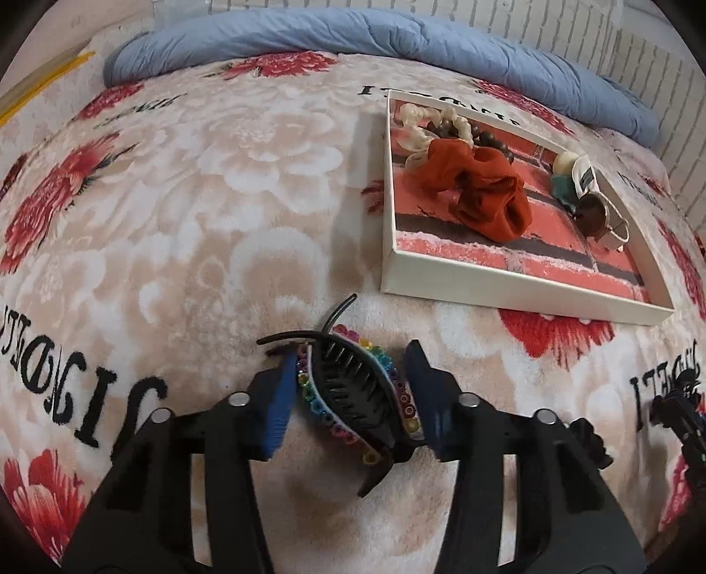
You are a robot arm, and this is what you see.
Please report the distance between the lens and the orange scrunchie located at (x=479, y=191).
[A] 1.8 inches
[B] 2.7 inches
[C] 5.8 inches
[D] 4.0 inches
C
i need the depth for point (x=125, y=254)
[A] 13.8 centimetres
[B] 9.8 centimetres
A
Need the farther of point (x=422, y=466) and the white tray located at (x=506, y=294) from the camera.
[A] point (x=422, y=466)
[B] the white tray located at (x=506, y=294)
B
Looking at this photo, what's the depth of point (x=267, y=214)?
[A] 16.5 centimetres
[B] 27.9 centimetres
A
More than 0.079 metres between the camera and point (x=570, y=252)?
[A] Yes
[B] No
A
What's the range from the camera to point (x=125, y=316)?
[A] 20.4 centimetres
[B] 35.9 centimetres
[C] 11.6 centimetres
C
